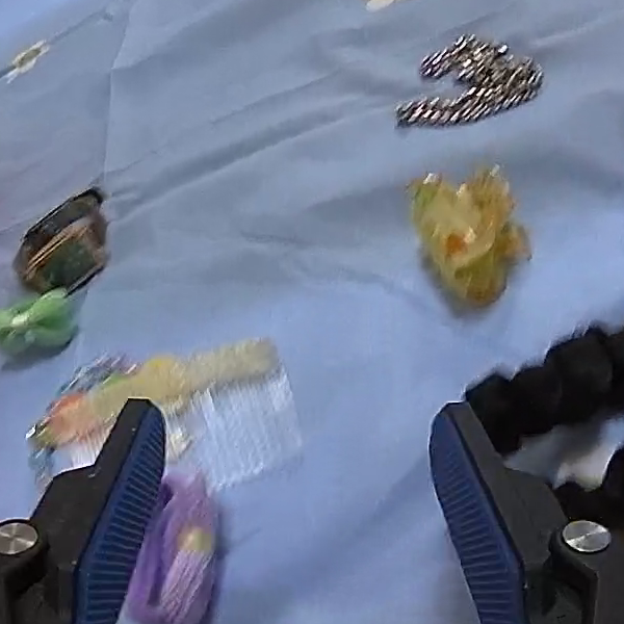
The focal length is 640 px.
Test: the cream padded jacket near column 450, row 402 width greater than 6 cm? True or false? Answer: I can't find the cream padded jacket in this picture.
Give the pixel coordinates of a yellow clip. Answer: column 470, row 237
